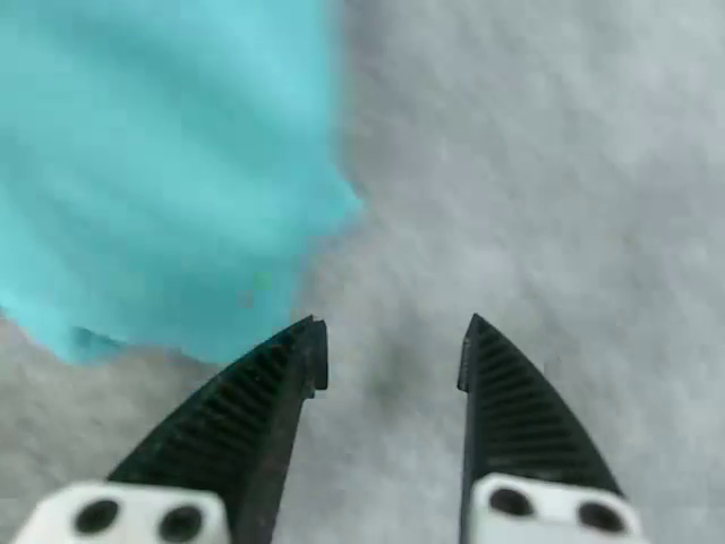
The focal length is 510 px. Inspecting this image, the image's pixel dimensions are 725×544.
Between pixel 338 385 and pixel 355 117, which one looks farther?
pixel 338 385

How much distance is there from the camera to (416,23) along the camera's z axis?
133 millimetres

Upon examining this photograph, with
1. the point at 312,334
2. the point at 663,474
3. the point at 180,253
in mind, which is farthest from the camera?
the point at 663,474

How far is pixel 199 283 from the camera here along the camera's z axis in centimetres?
15.7

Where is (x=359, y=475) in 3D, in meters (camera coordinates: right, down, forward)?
(0.001, 0.075, 0.184)

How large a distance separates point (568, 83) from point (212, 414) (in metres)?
0.120

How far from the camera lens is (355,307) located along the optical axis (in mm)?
161

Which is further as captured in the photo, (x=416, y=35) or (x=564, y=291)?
(x=564, y=291)

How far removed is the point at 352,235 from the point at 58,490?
143 mm

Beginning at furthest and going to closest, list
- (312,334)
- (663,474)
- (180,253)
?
(663,474) → (180,253) → (312,334)

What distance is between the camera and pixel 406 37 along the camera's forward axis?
13.4cm

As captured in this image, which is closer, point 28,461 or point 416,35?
point 416,35

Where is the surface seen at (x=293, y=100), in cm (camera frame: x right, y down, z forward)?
(-1.7, -4.5, 13.9)

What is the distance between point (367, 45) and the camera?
0.442ft

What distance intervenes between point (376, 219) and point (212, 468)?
8.6cm

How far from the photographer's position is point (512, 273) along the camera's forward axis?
15.7cm

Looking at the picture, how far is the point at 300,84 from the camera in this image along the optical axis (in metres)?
0.138

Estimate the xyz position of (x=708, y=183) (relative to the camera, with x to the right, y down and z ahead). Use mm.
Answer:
(100, -24, 147)

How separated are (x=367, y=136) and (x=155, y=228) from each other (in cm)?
6.7

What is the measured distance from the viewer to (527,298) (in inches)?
6.29

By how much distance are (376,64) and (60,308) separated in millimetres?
118

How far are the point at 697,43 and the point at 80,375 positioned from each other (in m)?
0.206

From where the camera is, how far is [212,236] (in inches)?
5.98
